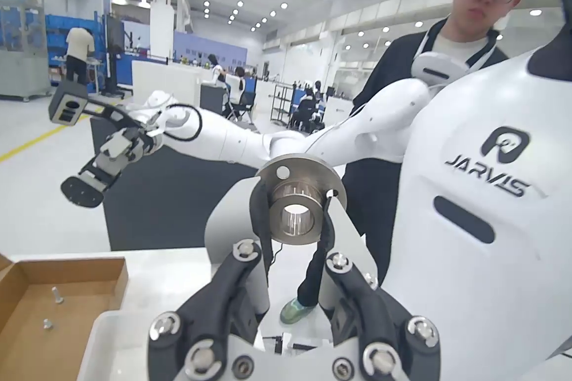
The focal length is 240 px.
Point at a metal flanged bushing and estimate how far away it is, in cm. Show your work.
Pixel: (299, 181)
Edge pixels: (294, 154), (315, 242)
Span in the image = sqrt((315 - 294)^2 + (242 - 154)^2) = 90 px
Real span ≈ 5.1 cm
Depth = focal length * real span / span in the image = 240 * 5.1 / 90 = 13.6 cm
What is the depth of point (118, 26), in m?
4.458
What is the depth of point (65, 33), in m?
3.870
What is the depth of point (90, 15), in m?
3.901
